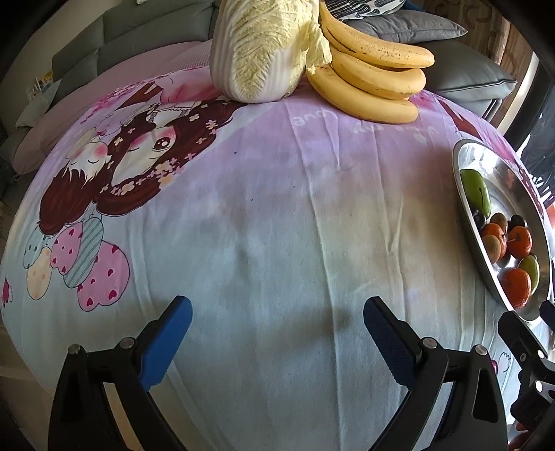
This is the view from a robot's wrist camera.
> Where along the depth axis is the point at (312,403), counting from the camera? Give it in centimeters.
9.6 centimeters
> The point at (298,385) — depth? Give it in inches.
4.0 inches
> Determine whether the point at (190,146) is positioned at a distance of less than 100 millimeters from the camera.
no
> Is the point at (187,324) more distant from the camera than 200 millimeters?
no
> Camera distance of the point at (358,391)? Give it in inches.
3.8 inches
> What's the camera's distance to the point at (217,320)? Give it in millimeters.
120 millimeters
